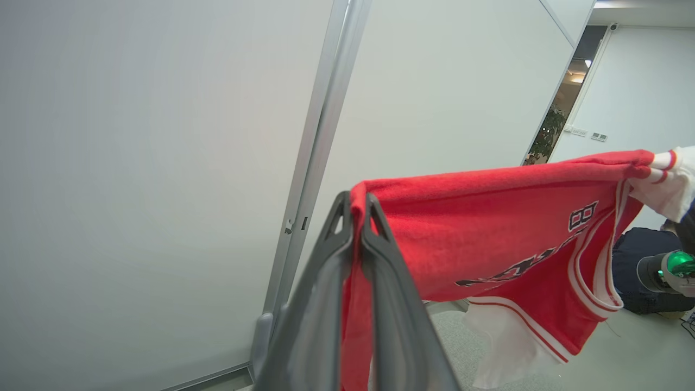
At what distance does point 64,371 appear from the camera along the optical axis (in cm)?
40.4

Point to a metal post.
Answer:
(320, 135)

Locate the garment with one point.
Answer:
(488,233)
